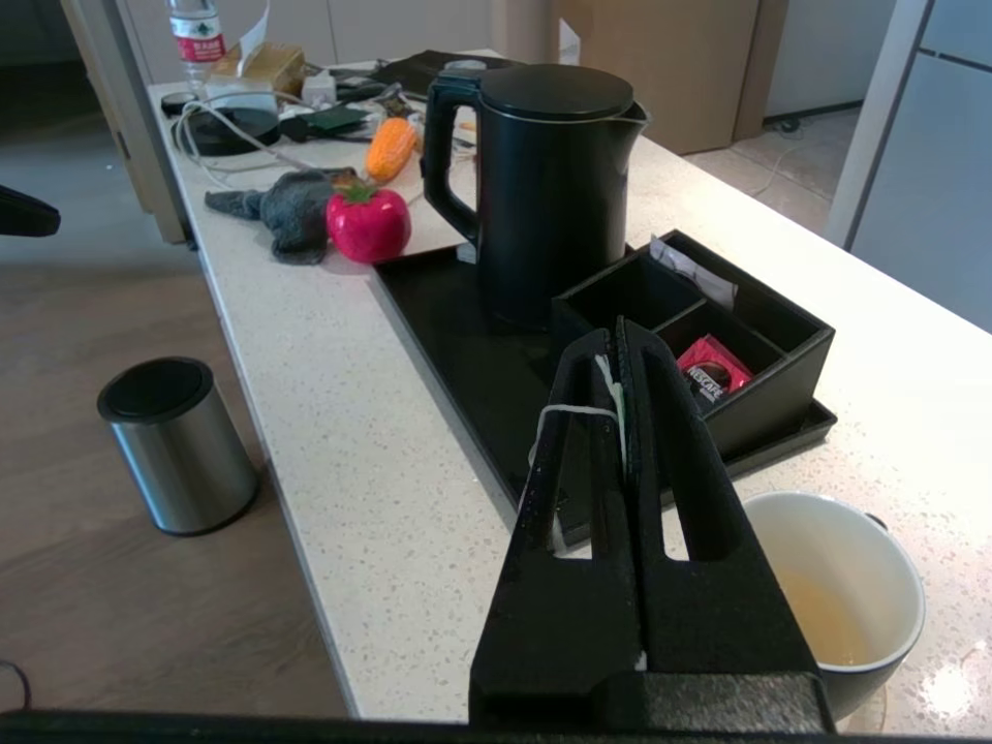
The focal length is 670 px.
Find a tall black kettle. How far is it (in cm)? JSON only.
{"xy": [560, 117], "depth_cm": 47.9}
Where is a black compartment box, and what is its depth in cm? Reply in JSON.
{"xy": [776, 337], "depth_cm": 46.4}
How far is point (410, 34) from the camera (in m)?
2.109
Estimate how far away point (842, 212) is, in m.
1.866
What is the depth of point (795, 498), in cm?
31.8
